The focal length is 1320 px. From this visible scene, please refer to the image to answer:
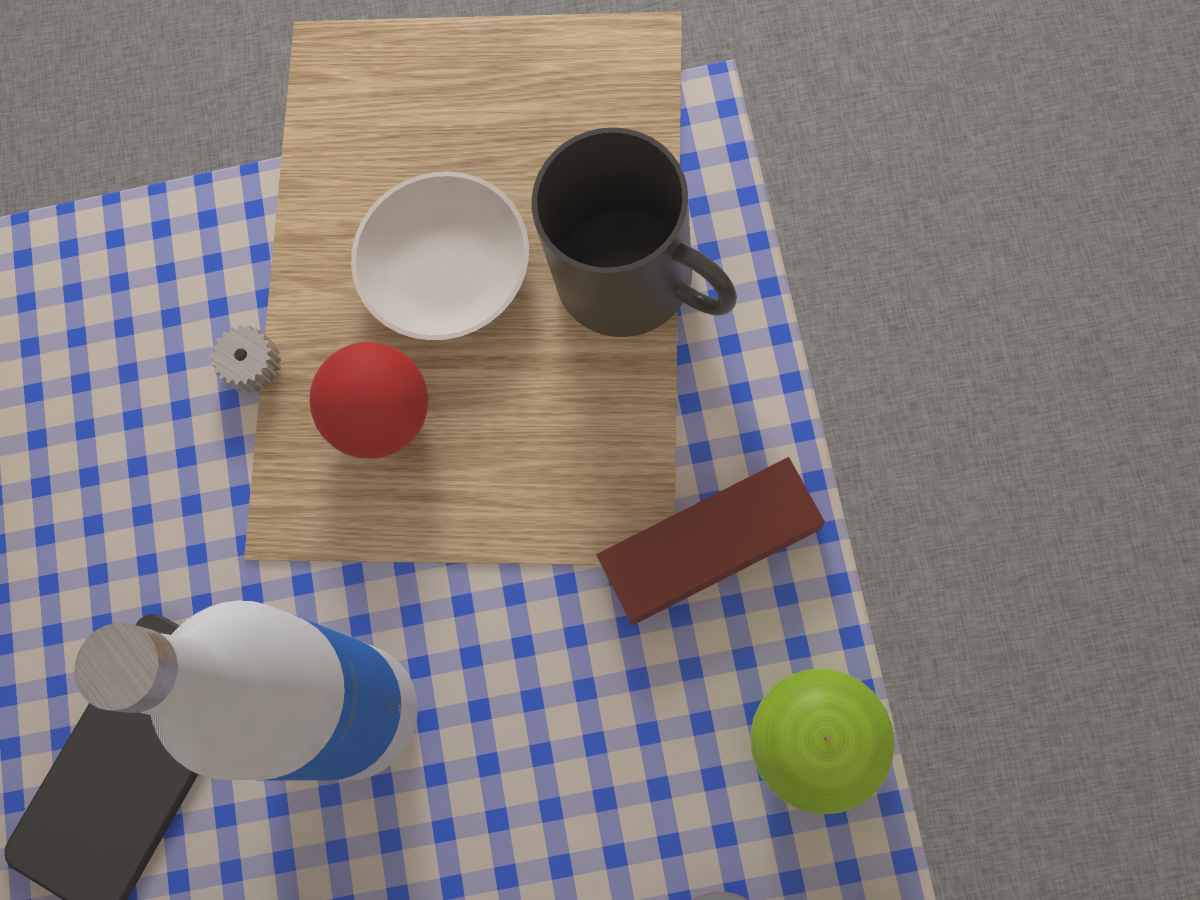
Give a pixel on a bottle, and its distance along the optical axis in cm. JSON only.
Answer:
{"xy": [256, 694], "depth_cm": 53.1}

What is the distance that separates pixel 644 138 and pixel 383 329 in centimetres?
20.5

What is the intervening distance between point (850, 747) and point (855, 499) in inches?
39.87

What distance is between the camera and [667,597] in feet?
2.37

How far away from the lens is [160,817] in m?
0.73

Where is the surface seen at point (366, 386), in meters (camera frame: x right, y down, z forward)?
(-0.127, -0.035, 0.722)

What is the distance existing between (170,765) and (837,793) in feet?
1.21

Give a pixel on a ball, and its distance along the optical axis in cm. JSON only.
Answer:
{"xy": [368, 400], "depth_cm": 72.1}

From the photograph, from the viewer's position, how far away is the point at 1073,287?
1.69 m

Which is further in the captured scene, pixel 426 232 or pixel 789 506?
pixel 426 232

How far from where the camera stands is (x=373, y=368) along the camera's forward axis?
72.6 centimetres

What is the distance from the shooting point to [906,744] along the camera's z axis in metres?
1.57

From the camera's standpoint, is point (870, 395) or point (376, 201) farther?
point (870, 395)

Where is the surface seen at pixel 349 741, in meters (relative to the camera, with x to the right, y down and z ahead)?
(-0.119, 0.138, 0.627)

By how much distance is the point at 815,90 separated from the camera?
5.854 ft

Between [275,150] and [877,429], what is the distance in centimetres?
90.4

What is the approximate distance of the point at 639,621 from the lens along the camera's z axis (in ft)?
2.43

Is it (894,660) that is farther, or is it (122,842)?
(894,660)

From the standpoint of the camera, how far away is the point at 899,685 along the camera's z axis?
1.59 m
